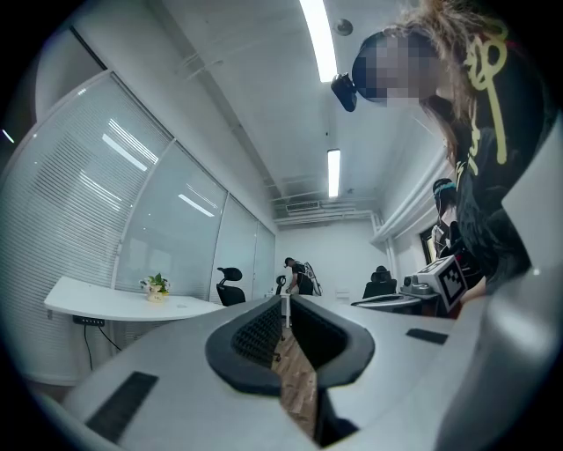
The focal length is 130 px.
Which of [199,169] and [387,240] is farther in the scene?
[387,240]

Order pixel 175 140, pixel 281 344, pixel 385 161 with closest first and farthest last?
pixel 175 140, pixel 281 344, pixel 385 161

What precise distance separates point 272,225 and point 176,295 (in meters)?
2.873

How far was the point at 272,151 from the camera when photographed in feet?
8.112

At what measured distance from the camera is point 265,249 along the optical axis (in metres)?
3.136

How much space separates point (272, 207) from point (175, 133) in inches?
116.28

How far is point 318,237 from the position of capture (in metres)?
3.675

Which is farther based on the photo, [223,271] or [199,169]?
[199,169]

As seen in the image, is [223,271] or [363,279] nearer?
[223,271]

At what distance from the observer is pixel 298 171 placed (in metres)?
2.915

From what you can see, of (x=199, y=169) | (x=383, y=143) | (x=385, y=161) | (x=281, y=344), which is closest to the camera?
(x=199, y=169)

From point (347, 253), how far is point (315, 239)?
946mm

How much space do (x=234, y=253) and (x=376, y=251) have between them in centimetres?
345.7

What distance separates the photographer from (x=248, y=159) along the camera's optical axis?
270.4 cm

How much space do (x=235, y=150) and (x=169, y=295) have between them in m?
2.486

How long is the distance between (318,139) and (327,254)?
8.952 feet

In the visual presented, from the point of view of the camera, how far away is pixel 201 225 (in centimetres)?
147.7

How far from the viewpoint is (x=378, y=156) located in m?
2.202

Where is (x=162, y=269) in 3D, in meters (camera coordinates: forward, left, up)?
(0.952, 1.119, -0.386)

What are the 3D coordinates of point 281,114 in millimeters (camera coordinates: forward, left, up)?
(1796, 27, 1877)

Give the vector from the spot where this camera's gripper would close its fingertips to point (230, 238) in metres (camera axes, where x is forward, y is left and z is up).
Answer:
(1.868, 0.828, -0.113)

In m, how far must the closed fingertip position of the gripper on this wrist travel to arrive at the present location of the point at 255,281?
2.676

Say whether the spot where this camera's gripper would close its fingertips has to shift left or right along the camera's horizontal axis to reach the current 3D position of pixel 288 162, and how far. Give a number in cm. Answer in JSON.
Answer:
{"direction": "right", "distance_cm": 10.9}

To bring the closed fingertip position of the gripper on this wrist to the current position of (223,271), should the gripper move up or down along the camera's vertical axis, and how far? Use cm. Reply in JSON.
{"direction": "down", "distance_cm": 42.3}

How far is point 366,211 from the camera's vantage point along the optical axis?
313.5 centimetres

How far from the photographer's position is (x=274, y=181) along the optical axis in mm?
3132

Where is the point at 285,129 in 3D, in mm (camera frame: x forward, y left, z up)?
(2056, -49, 1747)
